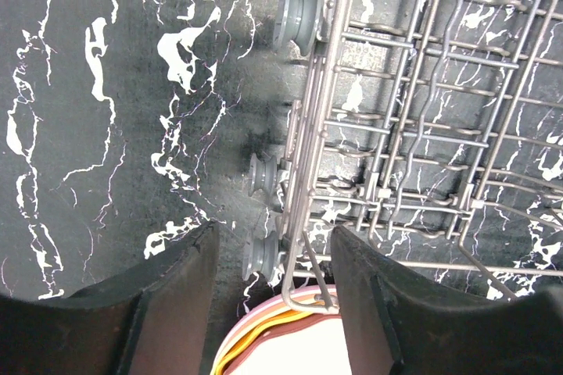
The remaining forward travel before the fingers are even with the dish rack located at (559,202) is 10.1 cm.
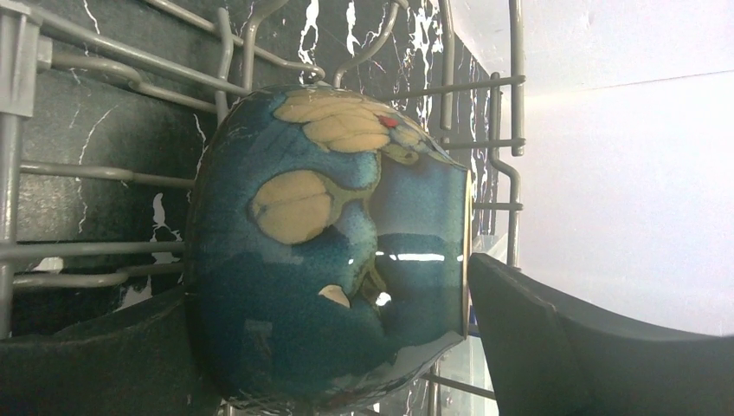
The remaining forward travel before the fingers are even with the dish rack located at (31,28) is 1.4 cm.
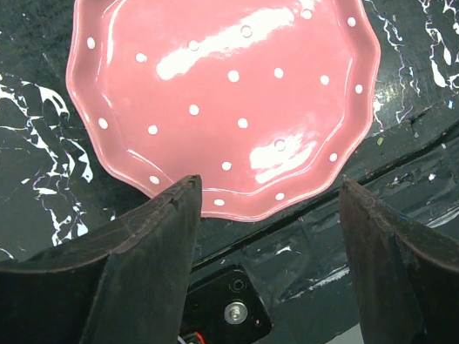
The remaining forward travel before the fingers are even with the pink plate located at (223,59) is 11.8 cm.
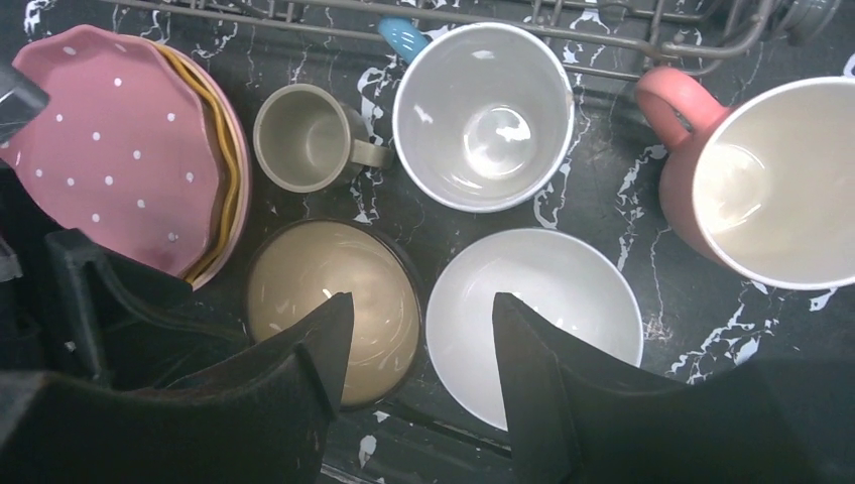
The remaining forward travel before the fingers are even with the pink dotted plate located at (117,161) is 16.9 cm.
